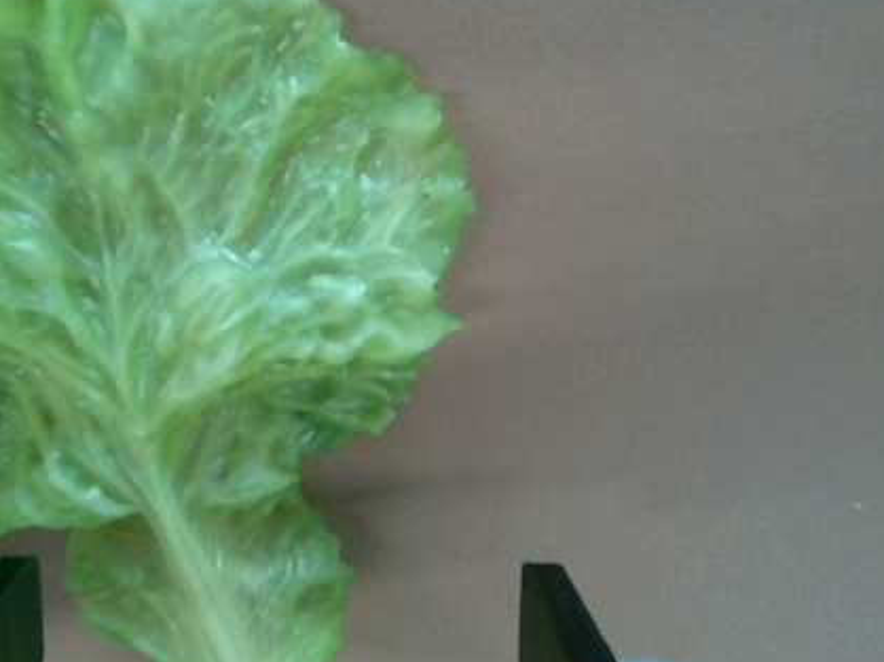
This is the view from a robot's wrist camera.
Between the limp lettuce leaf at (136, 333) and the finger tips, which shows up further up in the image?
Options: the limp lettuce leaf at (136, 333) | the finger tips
the limp lettuce leaf at (136, 333)
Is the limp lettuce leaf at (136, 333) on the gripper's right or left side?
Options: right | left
left
